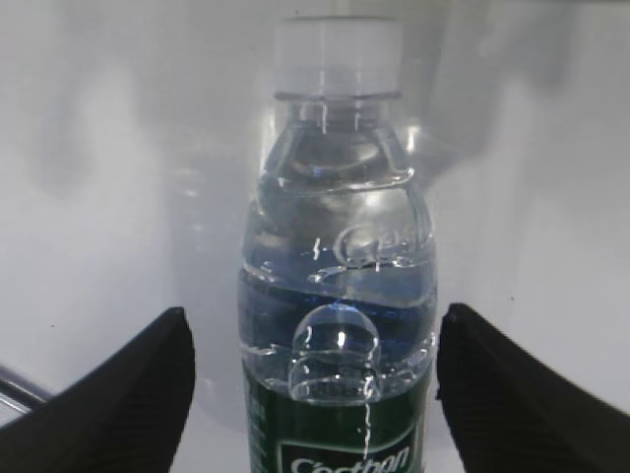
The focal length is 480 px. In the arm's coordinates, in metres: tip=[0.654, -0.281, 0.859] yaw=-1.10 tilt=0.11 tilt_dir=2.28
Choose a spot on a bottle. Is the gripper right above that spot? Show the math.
Bottle: pixel (338, 275)
Where the gripper would land: (313, 313)
Error right in the picture ≈ 0.006 m
Error up in the picture ≈ 0.009 m
Picture right, in the arm's axes = (cos(yaw), sin(yaw)) = (cos(-1.10), sin(-1.10)) = (0.454, -0.891)
Picture up, in the arm's axes = (-sin(yaw), cos(yaw)) = (0.891, 0.454)
Move = error right × picture right + error up × picture up = 0.006 × (0.454, -0.891) + 0.009 × (0.891, 0.454) = (0.011, -0.001) m
Goal = tip + move = (0.654, -0.281) + (0.011, -0.001) = (0.665, -0.282) m
Distance to move = √(0.011² + (-0.001)²) = 0.011 m
Lined up (within 0.02 m)? 0.011 < 0.02, so yes
